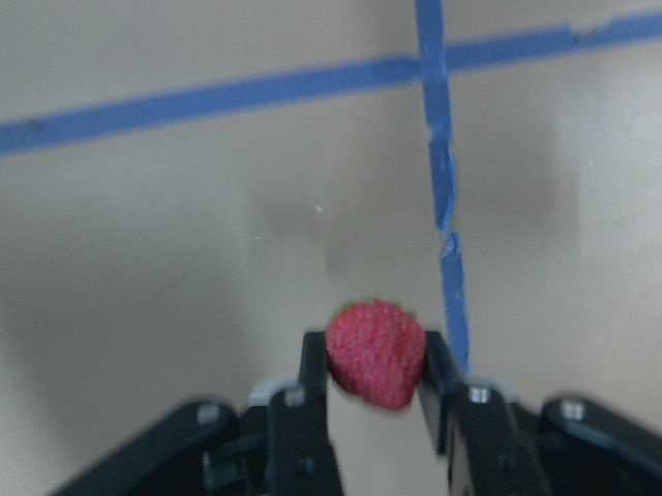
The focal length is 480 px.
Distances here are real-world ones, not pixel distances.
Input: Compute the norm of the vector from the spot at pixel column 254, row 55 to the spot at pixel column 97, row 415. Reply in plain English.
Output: Best guess: 0.152 meters.
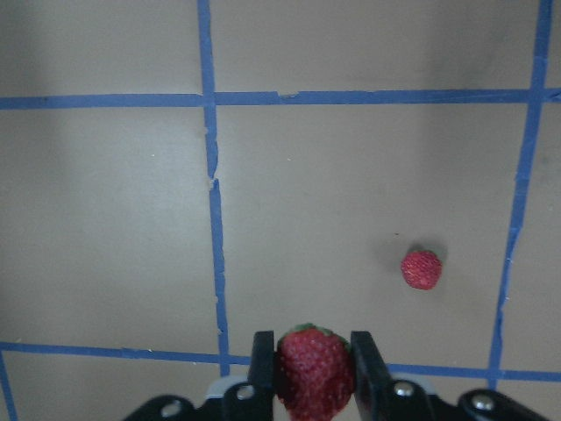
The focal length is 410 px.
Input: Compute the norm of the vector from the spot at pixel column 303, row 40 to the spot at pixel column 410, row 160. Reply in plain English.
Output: Best guess: 0.122 meters.
